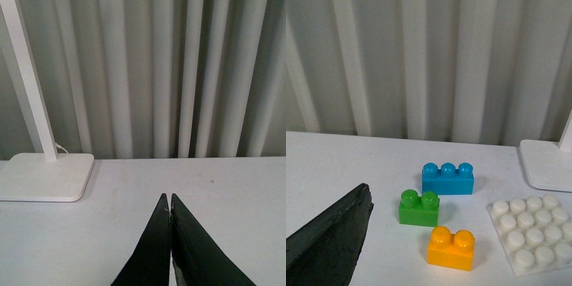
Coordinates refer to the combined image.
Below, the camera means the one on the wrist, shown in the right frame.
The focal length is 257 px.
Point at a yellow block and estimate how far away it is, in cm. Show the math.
Location: (451, 247)
Opposite edges: (428, 244), (473, 251)
Size in the image = sqrt((473 - 428)^2 + (251 - 244)^2) = 46 px
Real size: about 6.3 cm
Distance from the camera = focal length * real size / size in the image = 257 * 6.3 / 46 = 35.2 cm
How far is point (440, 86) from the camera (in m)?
0.650
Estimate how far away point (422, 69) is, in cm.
59.5
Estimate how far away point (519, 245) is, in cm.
38.2
